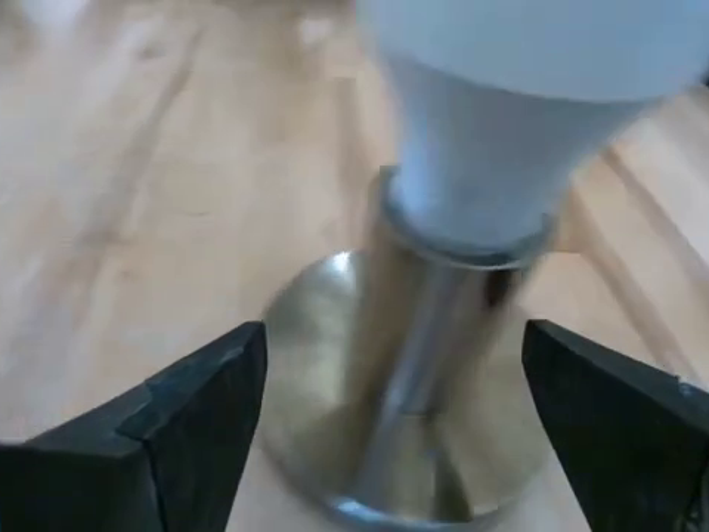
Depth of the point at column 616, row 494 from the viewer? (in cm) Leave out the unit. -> 7.6
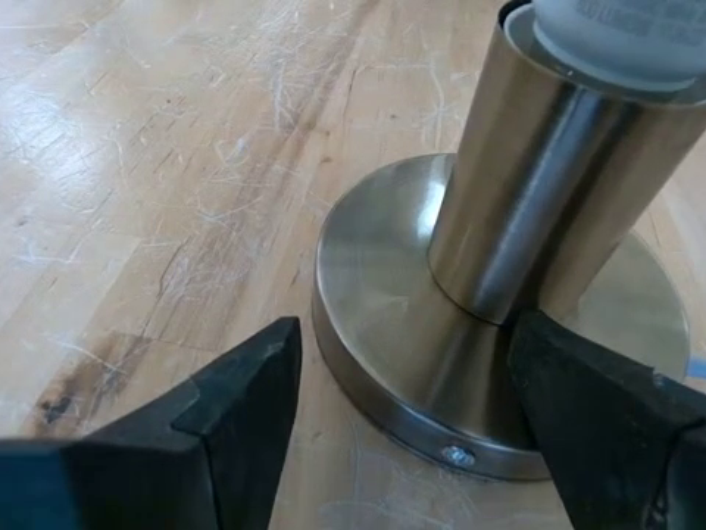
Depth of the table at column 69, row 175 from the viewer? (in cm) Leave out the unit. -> 15.1
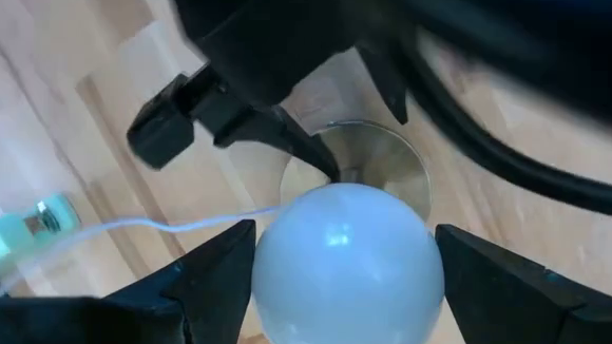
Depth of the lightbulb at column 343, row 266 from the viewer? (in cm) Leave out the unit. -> 8.7
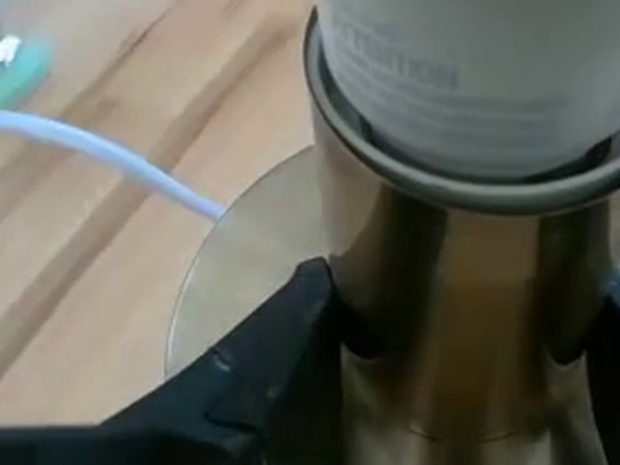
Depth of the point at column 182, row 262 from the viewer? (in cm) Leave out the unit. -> 24.3
